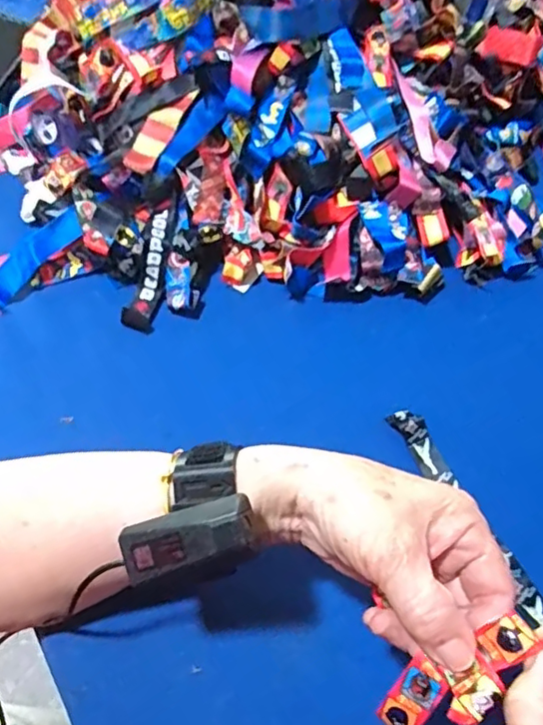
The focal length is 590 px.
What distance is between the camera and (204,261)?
49.6cm

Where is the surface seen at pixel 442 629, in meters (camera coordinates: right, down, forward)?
(0.077, 0.120, 0.245)

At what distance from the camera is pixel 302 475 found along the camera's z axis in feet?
0.98

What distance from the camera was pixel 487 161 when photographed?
53.0 cm

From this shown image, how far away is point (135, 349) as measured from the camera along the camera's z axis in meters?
0.46

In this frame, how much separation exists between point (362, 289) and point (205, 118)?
0.18 m

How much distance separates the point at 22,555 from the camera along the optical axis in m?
0.31

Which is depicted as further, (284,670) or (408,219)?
(408,219)

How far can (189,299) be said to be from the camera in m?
0.47

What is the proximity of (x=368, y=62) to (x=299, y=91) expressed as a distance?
6.1 cm

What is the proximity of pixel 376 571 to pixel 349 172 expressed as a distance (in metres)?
0.33

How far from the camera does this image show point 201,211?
19.26 inches

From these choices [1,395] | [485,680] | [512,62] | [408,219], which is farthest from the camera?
[512,62]

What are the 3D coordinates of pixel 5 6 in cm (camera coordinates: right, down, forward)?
(-26.6, -34.3, 67.0)

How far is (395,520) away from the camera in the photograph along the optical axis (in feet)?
0.89

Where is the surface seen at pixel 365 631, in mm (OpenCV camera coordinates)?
(59, 170, 346)

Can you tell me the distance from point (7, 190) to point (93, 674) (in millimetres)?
407

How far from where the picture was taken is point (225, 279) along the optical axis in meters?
0.49

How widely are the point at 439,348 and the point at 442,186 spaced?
125mm

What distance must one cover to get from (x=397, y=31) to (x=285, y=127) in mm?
118

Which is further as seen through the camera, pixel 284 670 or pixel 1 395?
pixel 1 395

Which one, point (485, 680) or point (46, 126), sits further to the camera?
point (46, 126)

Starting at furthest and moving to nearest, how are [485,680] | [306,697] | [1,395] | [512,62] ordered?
1. [512,62]
2. [1,395]
3. [306,697]
4. [485,680]
